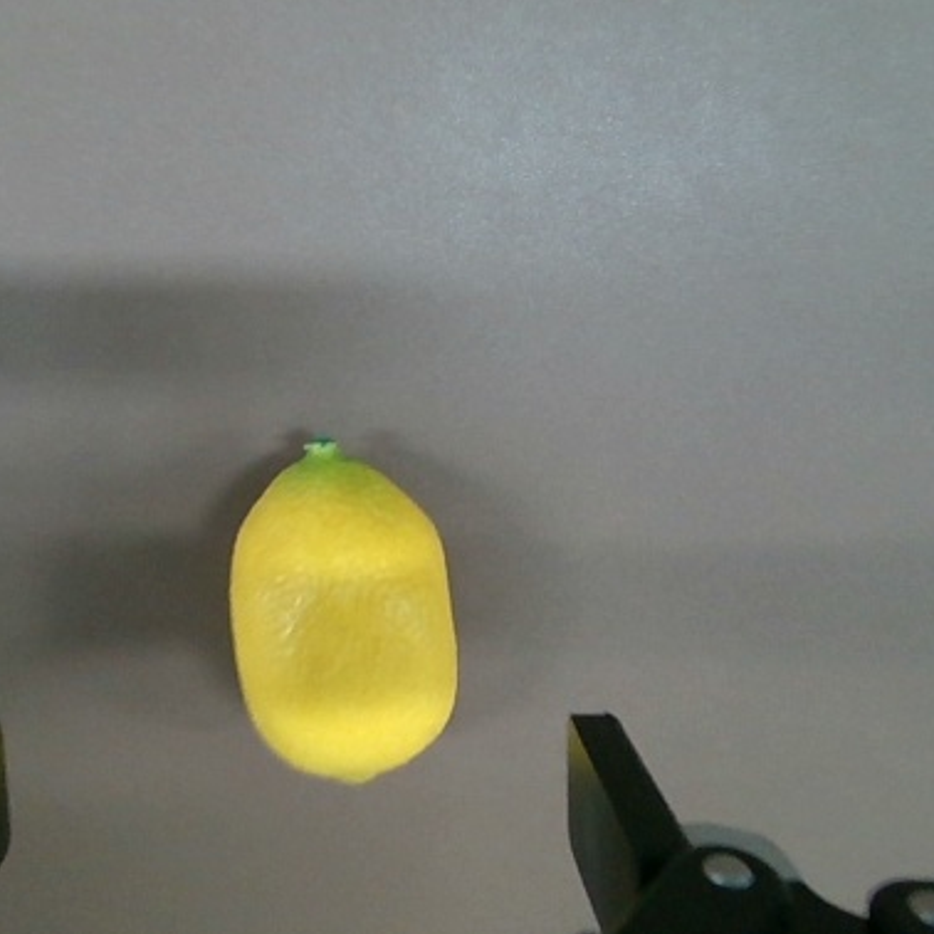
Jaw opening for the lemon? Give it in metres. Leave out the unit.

0.058

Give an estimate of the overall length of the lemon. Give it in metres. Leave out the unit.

0.093

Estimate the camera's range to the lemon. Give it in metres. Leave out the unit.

0.236

